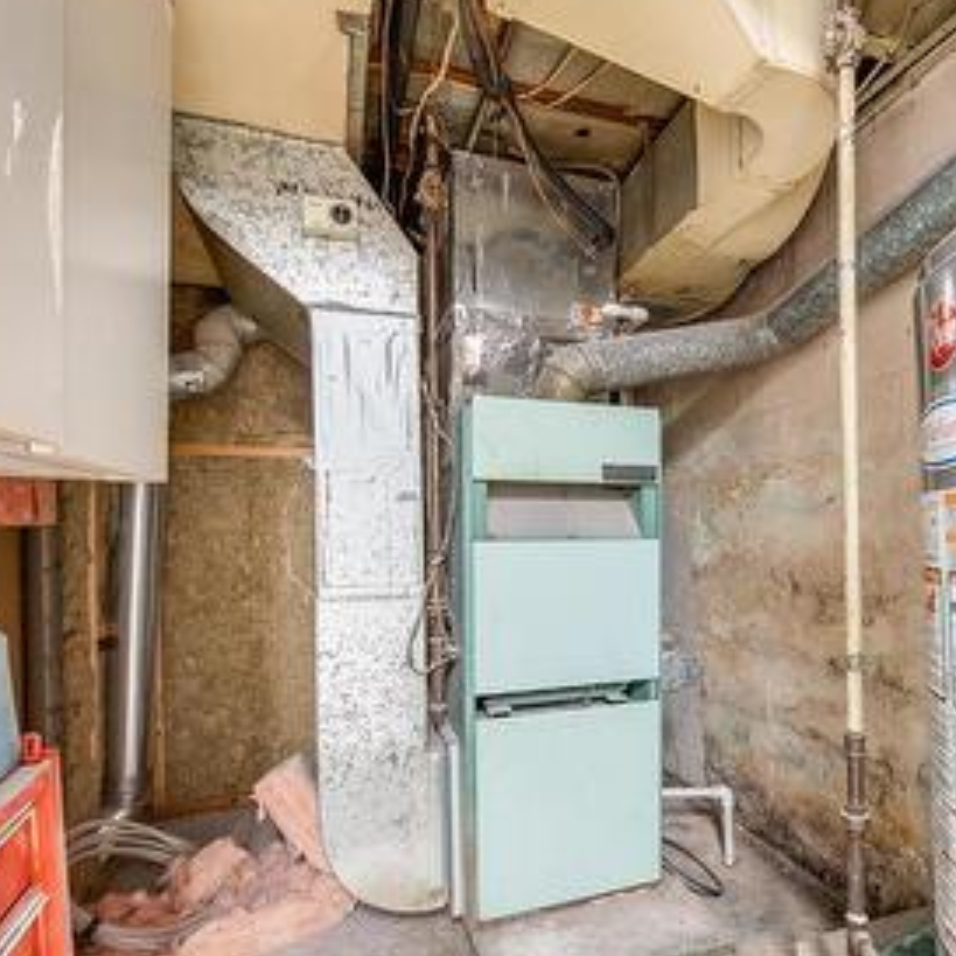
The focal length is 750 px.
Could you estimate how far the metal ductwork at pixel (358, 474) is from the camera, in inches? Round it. The range from the camera to the metal ductwork at pixel (358, 474) is 60 in.
